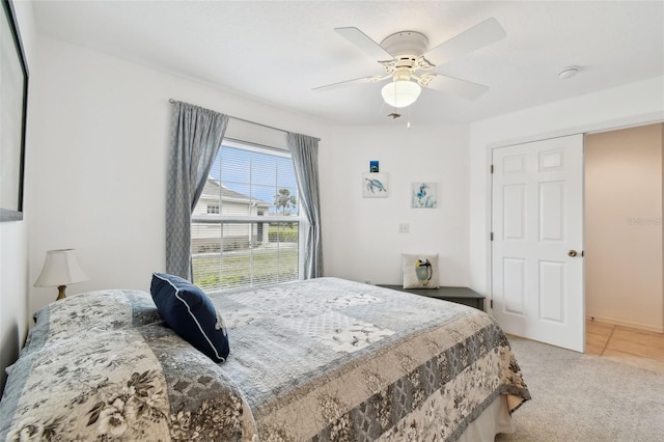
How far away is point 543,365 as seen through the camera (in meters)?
2.64

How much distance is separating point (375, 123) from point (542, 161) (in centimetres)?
191

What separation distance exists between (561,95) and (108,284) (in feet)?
14.2

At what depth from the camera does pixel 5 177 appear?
1014 mm

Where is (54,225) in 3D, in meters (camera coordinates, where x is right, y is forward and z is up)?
(-1.91, 2.04, -0.03)

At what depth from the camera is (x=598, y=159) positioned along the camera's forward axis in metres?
3.86

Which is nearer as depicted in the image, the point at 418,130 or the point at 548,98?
the point at 548,98

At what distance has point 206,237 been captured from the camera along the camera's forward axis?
9.31 feet

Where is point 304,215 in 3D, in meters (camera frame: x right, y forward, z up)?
(-0.33, 3.57, 0.07)

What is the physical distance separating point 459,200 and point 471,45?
2.43 metres

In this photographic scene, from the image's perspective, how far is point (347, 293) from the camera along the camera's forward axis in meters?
2.23

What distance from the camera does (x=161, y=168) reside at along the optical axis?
2.50 metres

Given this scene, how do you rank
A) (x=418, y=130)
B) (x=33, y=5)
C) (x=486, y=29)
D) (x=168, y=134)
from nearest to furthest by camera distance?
1. (x=486, y=29)
2. (x=33, y=5)
3. (x=168, y=134)
4. (x=418, y=130)

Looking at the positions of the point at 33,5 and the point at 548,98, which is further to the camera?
the point at 548,98

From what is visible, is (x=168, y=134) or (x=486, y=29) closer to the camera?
(x=486, y=29)

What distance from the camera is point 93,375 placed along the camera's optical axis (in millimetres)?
696

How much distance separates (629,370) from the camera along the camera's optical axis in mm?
2518

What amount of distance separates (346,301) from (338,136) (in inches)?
97.7

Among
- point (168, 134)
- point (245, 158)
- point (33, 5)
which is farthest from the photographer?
point (245, 158)

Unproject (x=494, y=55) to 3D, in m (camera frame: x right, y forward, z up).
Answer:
(1.20, 2.20, 1.23)

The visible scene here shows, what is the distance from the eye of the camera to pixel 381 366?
46.9 inches

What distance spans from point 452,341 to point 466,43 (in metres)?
1.56

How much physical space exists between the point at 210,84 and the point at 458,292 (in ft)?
11.2
